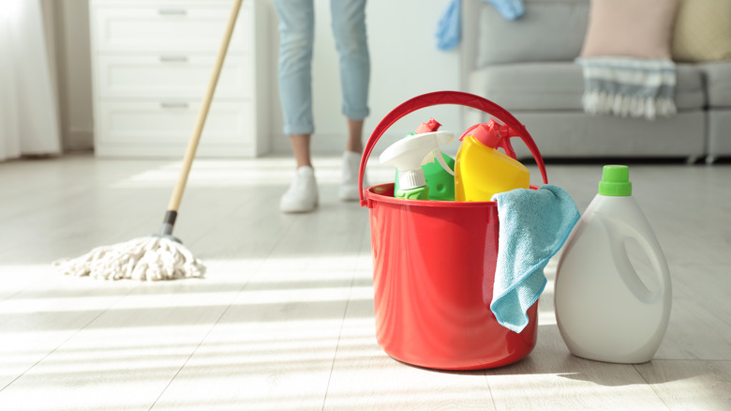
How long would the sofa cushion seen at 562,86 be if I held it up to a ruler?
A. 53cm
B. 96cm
B
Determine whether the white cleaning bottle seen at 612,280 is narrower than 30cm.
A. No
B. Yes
B
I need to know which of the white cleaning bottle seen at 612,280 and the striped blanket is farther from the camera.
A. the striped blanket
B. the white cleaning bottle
A
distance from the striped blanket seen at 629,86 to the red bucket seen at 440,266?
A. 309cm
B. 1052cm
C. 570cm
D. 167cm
A
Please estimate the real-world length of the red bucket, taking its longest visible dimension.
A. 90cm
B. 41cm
B
